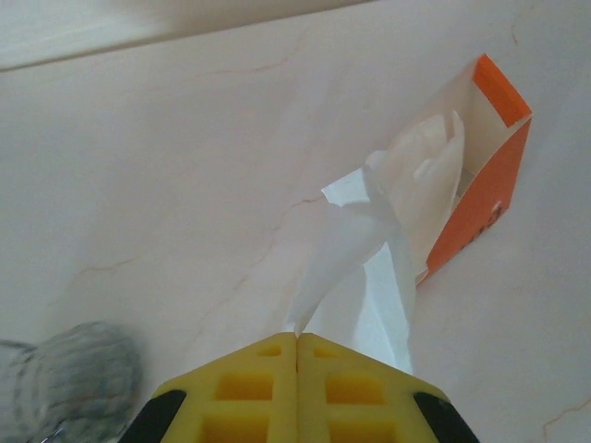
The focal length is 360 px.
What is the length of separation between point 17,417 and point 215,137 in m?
0.296

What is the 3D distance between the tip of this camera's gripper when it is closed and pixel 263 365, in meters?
0.023

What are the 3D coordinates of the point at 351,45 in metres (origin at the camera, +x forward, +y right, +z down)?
(0.392, 0.063, -0.191)

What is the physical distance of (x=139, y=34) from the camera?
471mm

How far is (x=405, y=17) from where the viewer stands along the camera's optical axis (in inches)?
15.21

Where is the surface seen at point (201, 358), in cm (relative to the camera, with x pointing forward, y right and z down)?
(33.4, -8.5, 12.7)

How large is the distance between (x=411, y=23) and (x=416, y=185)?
0.903 ft

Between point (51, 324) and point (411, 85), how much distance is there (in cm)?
45.0

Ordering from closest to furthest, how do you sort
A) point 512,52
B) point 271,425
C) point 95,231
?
point 271,425 < point 512,52 < point 95,231

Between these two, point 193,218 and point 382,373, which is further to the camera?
point 193,218

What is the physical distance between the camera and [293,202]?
357mm

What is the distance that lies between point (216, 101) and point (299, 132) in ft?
0.361

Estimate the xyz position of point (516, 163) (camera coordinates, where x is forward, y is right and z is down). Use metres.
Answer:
(0.234, 0.145, -0.038)

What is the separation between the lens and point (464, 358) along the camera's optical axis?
0.285 m

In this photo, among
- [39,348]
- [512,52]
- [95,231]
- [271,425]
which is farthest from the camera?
[95,231]

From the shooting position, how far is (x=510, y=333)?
0.927 ft

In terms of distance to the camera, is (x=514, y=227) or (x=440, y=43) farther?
(x=440, y=43)

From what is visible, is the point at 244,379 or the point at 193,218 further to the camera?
the point at 193,218

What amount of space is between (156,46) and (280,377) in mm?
496

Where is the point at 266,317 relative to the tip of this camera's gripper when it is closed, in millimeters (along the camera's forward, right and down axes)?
(238, -26, 54)

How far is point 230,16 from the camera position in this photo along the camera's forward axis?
444mm

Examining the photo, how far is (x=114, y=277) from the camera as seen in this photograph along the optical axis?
38.0 cm

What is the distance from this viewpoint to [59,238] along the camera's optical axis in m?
0.412

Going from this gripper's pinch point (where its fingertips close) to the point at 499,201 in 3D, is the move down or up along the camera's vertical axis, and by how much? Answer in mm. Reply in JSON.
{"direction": "up", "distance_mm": 48}

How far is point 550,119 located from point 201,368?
37.2 centimetres

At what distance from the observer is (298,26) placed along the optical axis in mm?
416

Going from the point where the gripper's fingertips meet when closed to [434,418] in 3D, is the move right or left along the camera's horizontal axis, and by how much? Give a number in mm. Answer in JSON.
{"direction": "right", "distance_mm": 21}
